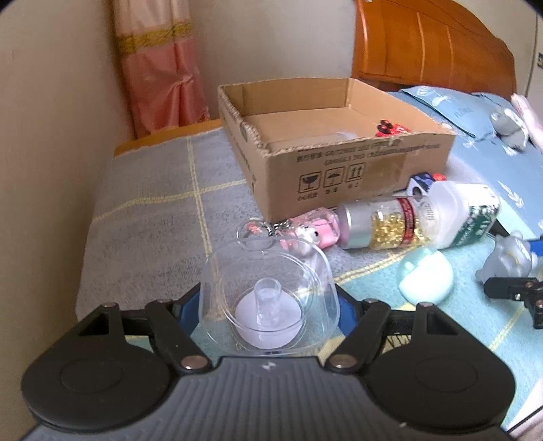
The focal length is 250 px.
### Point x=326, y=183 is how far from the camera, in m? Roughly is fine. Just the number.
0.21

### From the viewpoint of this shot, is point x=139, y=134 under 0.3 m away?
no

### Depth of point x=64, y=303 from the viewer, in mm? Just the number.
220

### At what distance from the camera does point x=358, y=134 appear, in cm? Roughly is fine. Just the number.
33

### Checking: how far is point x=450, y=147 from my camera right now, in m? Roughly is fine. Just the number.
0.24

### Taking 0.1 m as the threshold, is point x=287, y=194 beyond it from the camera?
yes

